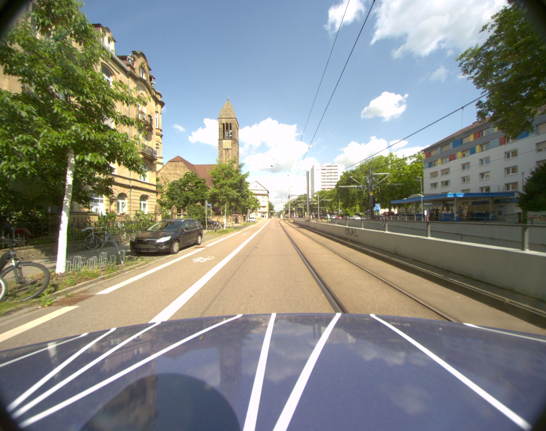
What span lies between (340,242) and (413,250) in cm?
528

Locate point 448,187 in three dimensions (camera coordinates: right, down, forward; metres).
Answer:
(41.01, -7.02, 45.12)

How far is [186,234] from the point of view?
9433mm

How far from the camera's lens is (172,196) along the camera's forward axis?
40.4 m

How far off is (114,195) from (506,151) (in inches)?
2309

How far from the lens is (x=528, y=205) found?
19401mm

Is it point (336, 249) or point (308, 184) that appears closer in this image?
point (336, 249)

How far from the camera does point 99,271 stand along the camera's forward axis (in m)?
5.71

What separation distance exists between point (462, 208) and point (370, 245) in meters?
50.3

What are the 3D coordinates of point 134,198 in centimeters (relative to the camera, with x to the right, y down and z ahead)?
(-1439, -195, 1970)

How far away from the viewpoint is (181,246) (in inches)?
353

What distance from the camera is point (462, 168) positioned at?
41903mm

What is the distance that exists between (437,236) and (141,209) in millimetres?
27818

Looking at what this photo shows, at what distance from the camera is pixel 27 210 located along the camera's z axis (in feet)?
27.6

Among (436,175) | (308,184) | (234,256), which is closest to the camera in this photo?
(234,256)

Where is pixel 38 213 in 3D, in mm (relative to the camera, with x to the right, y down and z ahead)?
(-12771, -197, 10413)

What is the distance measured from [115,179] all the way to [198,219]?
8730 millimetres

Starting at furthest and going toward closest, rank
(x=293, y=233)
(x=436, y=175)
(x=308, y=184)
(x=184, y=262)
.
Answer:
(x=436, y=175), (x=308, y=184), (x=293, y=233), (x=184, y=262)

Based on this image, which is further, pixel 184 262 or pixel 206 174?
pixel 206 174

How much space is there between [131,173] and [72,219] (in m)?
11.0

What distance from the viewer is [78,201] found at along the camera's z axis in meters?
8.62

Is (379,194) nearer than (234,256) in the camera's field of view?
No

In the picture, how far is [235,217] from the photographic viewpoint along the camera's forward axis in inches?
1641
